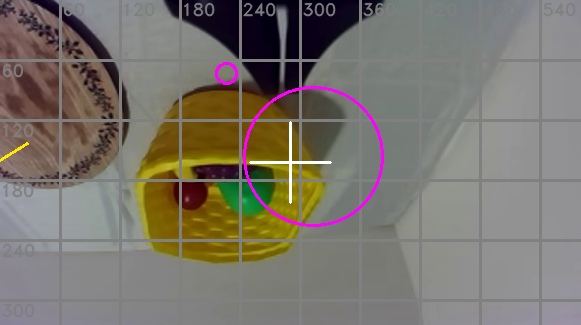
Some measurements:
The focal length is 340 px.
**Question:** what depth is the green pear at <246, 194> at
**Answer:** 38.6 centimetres

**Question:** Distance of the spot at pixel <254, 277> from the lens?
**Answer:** 63.7 centimetres

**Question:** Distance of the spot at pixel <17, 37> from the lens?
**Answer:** 22.6 centimetres

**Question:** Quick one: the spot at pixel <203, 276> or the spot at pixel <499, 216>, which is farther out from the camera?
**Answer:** the spot at pixel <203, 276>

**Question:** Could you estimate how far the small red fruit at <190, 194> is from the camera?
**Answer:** 44.0 centimetres

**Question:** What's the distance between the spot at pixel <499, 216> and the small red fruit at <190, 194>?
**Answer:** 43.5 centimetres

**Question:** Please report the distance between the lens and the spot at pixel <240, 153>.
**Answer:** 29.2 centimetres

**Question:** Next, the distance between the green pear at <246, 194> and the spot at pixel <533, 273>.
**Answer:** 38.2 centimetres

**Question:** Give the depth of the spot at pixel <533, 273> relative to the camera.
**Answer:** 32.8 centimetres

